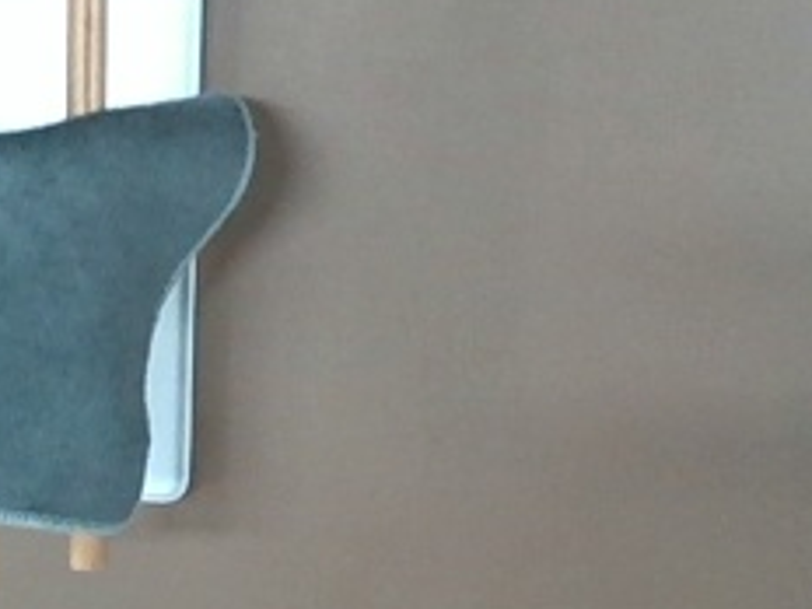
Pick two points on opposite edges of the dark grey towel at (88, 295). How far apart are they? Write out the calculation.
Physical size ≈ 15.7 cm
Opposite edges: (78, 120), (102, 529)
Apparent size = sqrt((102 - 78)^2 + (529 - 120)^2) = 410 px
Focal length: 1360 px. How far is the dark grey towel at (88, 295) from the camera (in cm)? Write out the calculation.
Depth = focal length * physical size / apparent size = 1360 * 15.7 / 410 = 52.1 cm
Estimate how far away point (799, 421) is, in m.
0.618
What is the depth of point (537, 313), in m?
0.614
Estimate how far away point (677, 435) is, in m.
0.620
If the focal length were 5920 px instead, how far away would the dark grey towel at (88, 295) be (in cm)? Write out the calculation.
Depth = focal length * physical size / apparent size = 5920 * 15.7 / 410 = 226.7 cm
